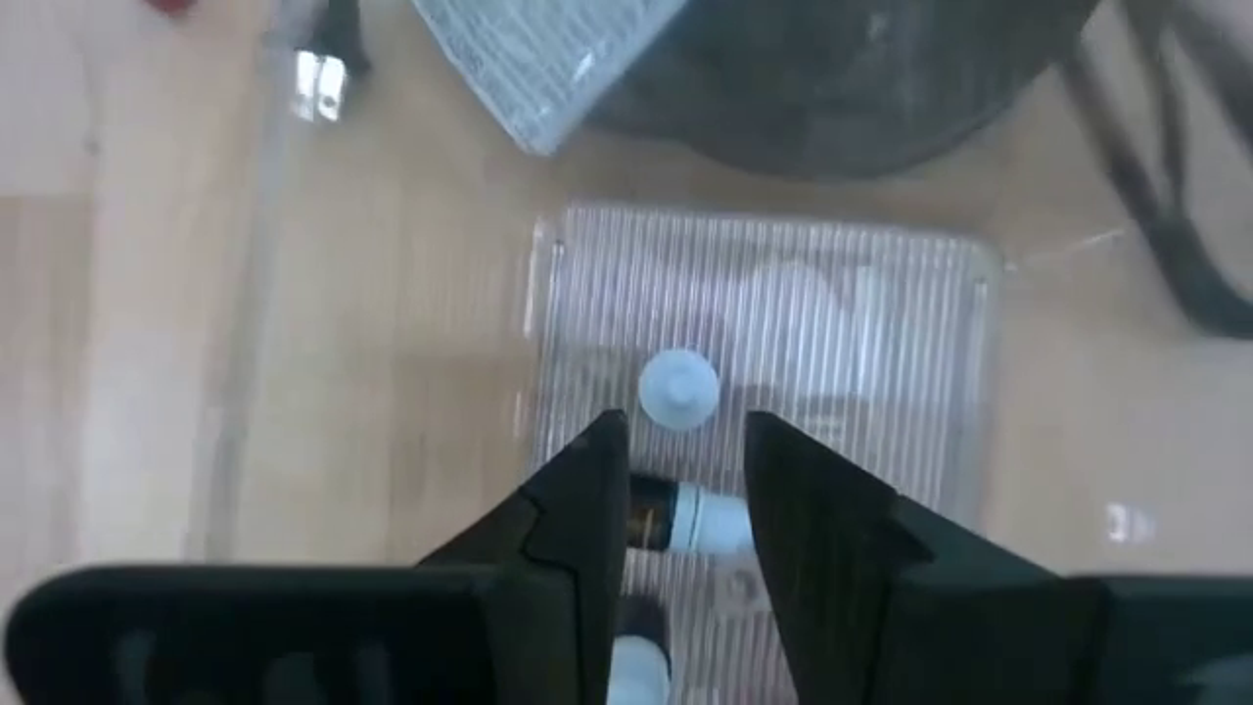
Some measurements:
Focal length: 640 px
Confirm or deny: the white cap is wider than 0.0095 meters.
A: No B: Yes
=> B: Yes
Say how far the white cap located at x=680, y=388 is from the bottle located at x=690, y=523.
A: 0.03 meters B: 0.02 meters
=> A: 0.03 meters
